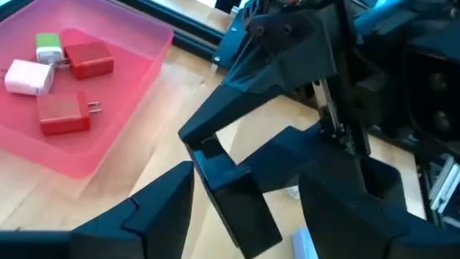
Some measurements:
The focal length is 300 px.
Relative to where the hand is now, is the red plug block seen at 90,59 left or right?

left

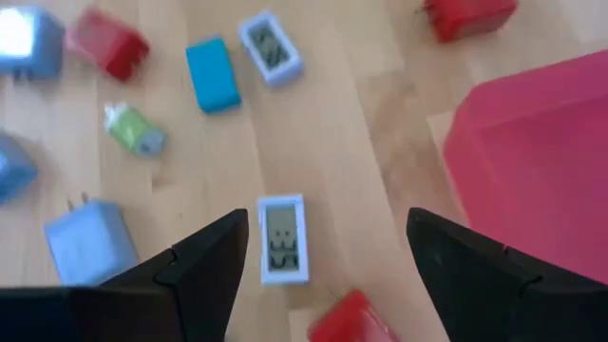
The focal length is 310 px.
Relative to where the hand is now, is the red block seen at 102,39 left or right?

left

